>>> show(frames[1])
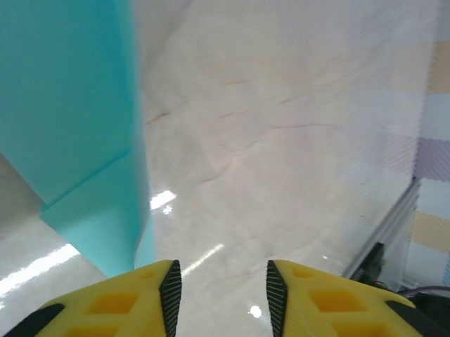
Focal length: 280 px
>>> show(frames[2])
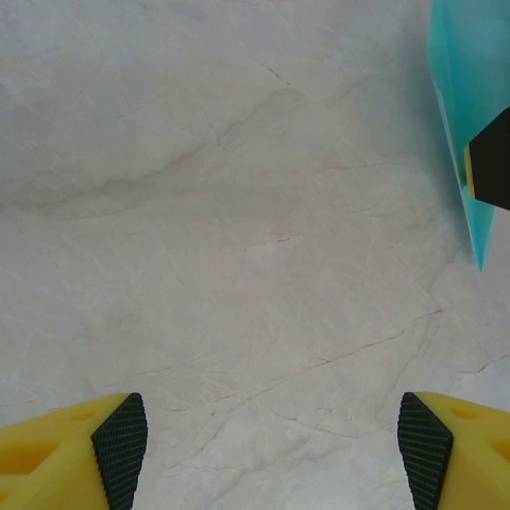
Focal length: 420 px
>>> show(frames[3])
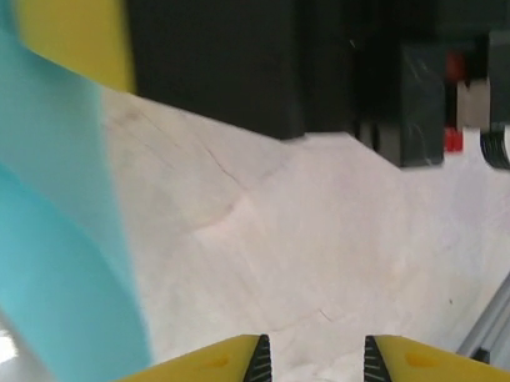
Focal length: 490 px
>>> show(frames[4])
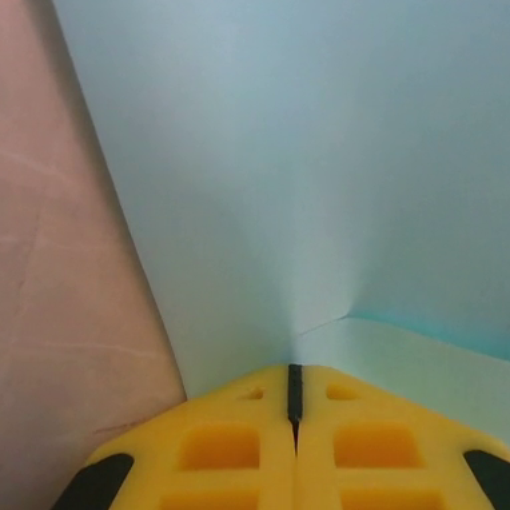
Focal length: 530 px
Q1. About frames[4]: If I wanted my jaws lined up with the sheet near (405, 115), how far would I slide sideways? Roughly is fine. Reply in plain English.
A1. Centering the tool tip on the sheet near (405, 115) calls for a sideways translation of 17 millimeters to the right.

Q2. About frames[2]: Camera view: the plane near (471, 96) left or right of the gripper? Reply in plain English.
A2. The side of the gripper that the plane near (471, 96) is on is the right.

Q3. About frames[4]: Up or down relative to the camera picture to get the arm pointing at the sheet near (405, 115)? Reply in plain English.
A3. Pointing the TCP at the sheet near (405, 115) means moving it in the image up.

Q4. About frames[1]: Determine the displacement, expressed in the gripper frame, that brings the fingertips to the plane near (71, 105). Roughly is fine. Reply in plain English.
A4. To touch the plane near (71, 105), the robot must shift its gripper 57 millimeters to the left, 49 millimeters up and 36 millimeters forward.

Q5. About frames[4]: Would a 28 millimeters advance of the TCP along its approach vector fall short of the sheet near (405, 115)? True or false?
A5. false

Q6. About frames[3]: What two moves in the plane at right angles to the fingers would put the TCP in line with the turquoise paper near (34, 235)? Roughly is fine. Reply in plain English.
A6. The alignment correction needed for the turquoise paper near (34, 235) in the end effector's frame is 74 millimeters to the left and 1 millimeter up.

